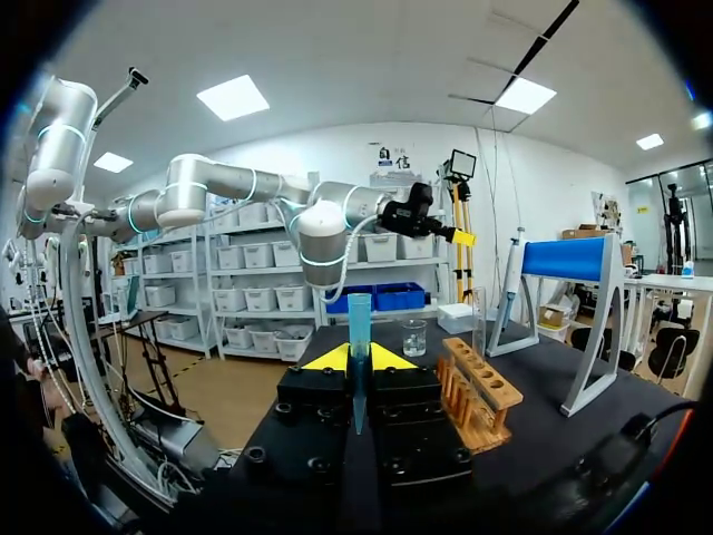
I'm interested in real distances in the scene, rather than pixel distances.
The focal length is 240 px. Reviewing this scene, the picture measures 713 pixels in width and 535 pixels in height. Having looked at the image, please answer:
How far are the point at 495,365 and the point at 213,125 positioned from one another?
10.489 feet

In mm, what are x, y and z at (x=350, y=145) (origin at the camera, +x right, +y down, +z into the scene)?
(-130, -1361, 2555)

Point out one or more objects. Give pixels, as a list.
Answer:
- beaker (414, 336)

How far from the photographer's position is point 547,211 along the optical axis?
250.5 cm

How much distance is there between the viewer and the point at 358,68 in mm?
1587

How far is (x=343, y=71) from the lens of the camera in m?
1.62

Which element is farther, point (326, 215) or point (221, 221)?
point (221, 221)

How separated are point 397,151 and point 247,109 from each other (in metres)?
1.76

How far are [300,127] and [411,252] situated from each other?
2.05 metres

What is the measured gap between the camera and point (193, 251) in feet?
6.56

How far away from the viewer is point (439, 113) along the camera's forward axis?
2296 mm

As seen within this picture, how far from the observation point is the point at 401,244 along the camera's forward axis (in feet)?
6.52

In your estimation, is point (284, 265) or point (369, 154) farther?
point (369, 154)

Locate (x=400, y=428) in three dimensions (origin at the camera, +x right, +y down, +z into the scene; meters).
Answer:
(0.013, 0.055, 0.062)

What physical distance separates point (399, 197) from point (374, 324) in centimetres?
143.9

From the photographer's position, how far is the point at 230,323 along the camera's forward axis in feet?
7.83

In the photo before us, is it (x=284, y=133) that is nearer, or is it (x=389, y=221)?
(x=389, y=221)

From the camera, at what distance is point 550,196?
2503 mm
